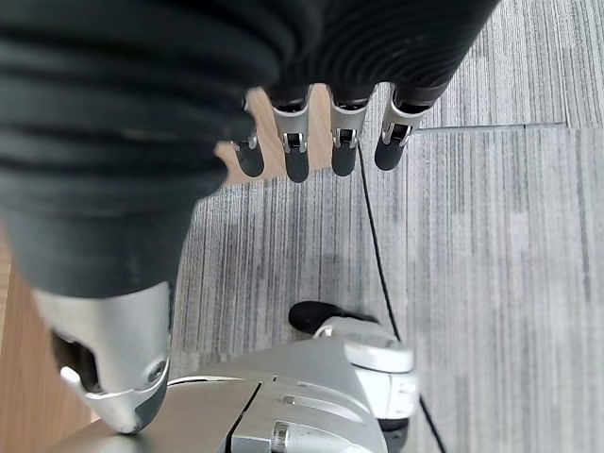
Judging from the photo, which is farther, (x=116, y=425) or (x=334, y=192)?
(x=334, y=192)

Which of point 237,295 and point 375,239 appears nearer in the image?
point 375,239

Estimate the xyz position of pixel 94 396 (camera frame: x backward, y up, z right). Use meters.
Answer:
(-0.070, -0.037, -0.046)

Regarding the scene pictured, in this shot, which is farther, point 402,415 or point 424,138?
point 424,138

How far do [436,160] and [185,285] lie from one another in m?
0.615

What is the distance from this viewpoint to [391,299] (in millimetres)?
598

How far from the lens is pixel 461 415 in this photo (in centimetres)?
54.7

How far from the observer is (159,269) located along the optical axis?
0.061 metres

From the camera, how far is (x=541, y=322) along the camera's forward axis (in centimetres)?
54.8

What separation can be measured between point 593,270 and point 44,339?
3.607ft

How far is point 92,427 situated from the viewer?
0.297 feet

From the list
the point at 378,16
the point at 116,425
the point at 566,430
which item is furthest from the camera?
the point at 566,430

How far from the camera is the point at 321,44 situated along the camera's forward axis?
0.068m

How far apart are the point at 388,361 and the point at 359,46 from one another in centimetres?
27.8

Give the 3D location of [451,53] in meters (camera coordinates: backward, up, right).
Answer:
(-0.075, 0.047, 0.041)

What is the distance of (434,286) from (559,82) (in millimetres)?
501

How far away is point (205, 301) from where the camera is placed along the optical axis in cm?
66.9

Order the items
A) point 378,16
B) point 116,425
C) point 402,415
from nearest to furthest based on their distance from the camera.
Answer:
1. point 378,16
2. point 116,425
3. point 402,415

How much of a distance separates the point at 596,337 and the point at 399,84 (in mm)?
715

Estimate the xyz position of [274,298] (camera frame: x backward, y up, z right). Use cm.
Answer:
(-64.1, -12.5, -3.1)

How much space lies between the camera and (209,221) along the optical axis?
2.288ft

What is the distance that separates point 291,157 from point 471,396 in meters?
0.607

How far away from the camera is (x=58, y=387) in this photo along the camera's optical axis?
60.8 cm
